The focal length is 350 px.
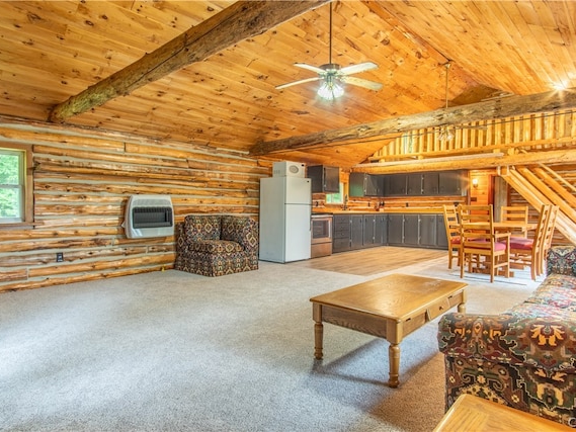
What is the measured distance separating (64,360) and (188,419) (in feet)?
4.19

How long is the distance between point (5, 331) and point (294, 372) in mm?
2632

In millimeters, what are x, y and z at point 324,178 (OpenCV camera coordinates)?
(853, -881, 8150)

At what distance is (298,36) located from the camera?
451 cm

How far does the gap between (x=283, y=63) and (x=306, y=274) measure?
321cm

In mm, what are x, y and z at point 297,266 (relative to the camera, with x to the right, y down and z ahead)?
(167, 937, 6428)

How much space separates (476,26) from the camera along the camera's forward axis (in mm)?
3781

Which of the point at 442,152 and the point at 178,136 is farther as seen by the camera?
the point at 442,152

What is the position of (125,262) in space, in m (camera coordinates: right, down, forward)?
(-2.60, 0.74, 5.50)

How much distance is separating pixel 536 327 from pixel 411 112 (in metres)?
7.15

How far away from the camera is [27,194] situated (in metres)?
4.56

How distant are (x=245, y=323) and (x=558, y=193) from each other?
7977 millimetres

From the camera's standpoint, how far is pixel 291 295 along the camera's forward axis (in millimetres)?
4290

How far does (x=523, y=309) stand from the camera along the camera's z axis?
2278 millimetres

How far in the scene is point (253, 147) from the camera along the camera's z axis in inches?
284

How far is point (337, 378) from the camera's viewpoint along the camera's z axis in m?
2.24

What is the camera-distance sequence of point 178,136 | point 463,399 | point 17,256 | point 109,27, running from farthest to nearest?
1. point 178,136
2. point 17,256
3. point 109,27
4. point 463,399

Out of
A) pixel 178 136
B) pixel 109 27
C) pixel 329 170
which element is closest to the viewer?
pixel 109 27

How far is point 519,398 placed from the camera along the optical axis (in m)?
1.37

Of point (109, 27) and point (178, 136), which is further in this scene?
point (178, 136)

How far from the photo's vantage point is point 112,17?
11.3ft

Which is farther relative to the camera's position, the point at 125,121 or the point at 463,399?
the point at 125,121

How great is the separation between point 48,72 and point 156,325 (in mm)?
3140
